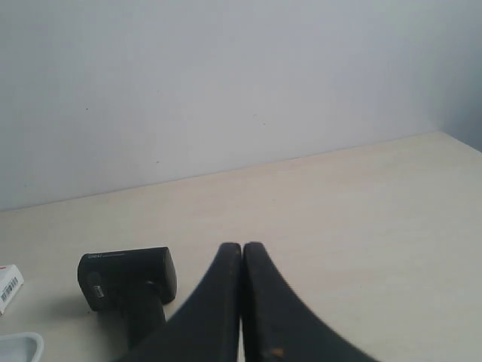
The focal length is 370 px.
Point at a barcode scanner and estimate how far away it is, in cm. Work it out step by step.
Location: (132, 282)
Edges: (88, 303), (175, 295)
Apparent span = √((175 − 88)² + (303 − 295)²) = 87 px
Physical span ≈ 9.4 cm
Distance = focal length × physical span ÷ apparent span = 370 × 9.4 ÷ 87 = 40.0 cm
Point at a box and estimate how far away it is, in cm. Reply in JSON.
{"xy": [13, 277], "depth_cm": 48.4}
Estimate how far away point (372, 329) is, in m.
0.349
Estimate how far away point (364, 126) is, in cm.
69.6
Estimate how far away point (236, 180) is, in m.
0.667
